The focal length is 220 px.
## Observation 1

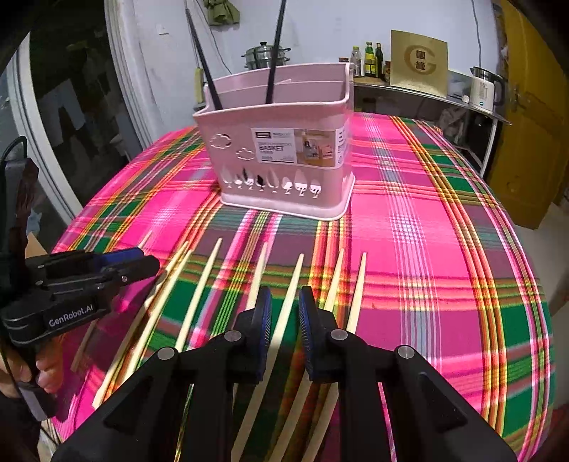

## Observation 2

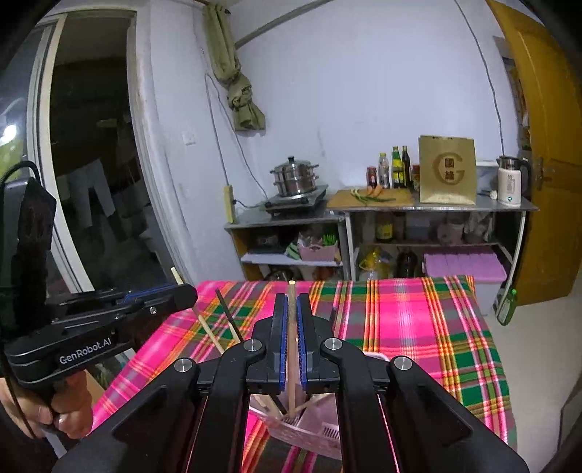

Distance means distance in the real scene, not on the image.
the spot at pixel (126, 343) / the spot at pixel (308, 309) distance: 3.8 in
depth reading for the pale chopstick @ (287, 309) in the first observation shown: 5.8 in
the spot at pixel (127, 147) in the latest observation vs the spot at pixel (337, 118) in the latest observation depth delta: 34.9 in
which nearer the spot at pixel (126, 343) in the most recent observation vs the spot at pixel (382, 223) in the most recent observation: the spot at pixel (126, 343) in the most recent observation
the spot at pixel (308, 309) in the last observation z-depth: 4.1 in
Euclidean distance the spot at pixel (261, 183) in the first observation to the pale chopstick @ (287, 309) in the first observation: 4.9 in
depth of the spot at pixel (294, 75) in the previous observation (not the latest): 7.5 in
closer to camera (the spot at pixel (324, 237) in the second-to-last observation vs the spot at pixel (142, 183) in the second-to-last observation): the spot at pixel (324, 237) in the second-to-last observation
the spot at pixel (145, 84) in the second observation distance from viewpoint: 30.5 in
